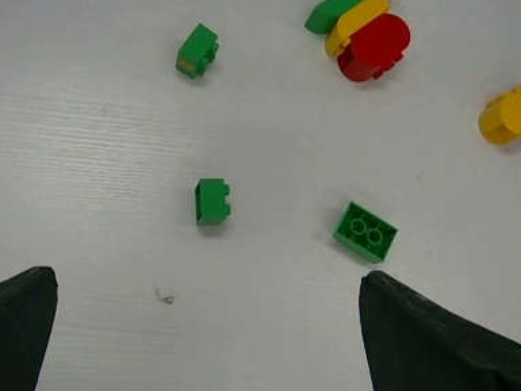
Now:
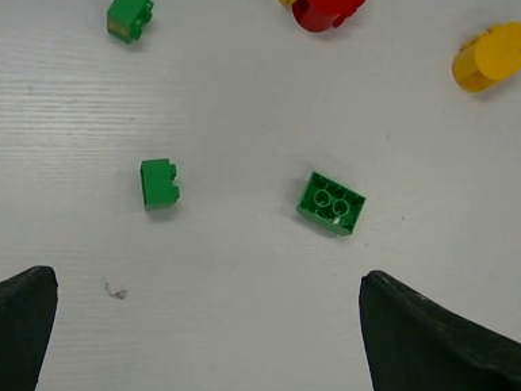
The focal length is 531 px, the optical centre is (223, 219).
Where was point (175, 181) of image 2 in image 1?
[227, 200]
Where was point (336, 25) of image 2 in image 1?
[375, 76]
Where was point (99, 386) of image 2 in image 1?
[143, 383]
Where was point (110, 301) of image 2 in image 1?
[159, 304]
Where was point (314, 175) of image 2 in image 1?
[352, 205]
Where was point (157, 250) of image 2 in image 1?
[205, 263]
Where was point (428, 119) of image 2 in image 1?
[456, 165]
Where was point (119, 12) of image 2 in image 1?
[189, 51]
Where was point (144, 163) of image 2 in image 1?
[202, 180]
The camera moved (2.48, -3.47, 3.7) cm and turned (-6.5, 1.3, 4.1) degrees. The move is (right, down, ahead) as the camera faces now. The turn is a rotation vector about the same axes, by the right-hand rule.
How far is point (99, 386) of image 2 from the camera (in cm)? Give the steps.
Match in image 1: (143, 383)
Lens distortion: small
Without the rotation = (143, 383) rotated by (6.5, -1.3, -4.1) degrees = (143, 325)
Disparity in y = 325 - 386 = -61 px
Pixels from centre = 325 - 219 = 106 px
Depth = (focal length × move down - pixels from centre × move ahead) / disparity = (531 × (-3.47) - 106 × 3.7) / (-61) = (-1842.57 - 392.2) / (-61) = -2234.77 / (-61) = 36.6 cm
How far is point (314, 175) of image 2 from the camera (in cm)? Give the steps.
Match in image 1: (352, 205)
Lens distortion: small
Without the rotation = (352, 205) rotated by (6.5, -1.3, -4.1) degrees = (337, 136)
Disparity in y = 136 - 175 = -39 px
Pixels from centre = 136 - 219 = -83 px
Depth = (focal length × move down - pixels from centre × move ahead) / disparity = (531 × (-3.47) - (-83) × 3.7) / (-39) = (-1842.57 - (-307.1)) / (-39) = -1535.47 / (-39) = 39.4 cm
